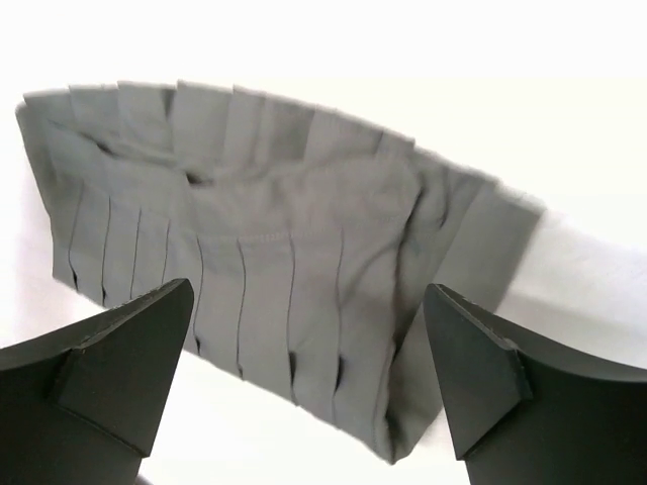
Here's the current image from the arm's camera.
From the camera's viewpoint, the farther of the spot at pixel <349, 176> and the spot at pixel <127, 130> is the spot at pixel <127, 130>.
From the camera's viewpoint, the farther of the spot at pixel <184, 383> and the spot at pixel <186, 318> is the spot at pixel <184, 383>.
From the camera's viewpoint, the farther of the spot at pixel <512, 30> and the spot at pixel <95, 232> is the spot at pixel <95, 232>.
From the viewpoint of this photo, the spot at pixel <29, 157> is 16 inches away.
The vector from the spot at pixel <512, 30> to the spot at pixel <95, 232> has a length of 15 inches.
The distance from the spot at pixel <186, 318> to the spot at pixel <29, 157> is 16 inches.
